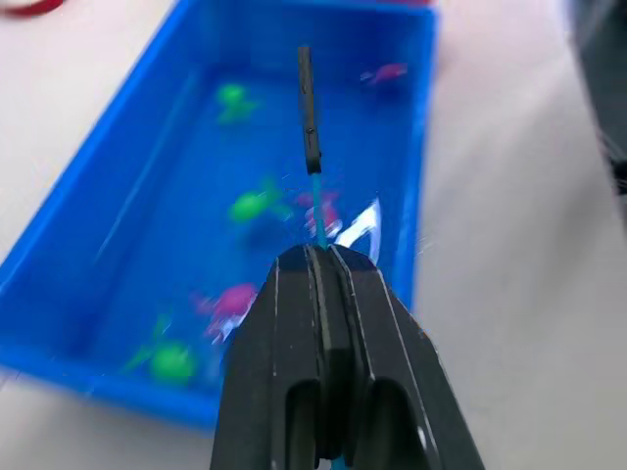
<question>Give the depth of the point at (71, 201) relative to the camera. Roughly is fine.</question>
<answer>0.20 meters.</answer>
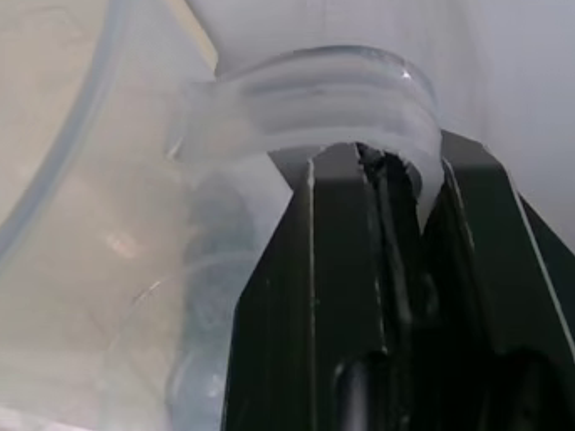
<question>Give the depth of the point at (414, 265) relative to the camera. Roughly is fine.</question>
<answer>0.07 meters.</answer>
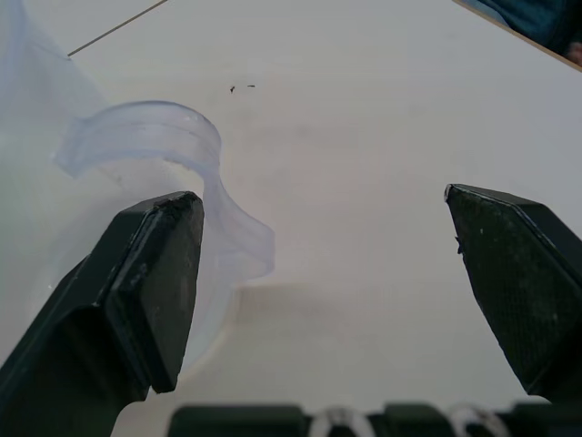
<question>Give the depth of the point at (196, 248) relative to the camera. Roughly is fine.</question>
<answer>0.09 meters.</answer>
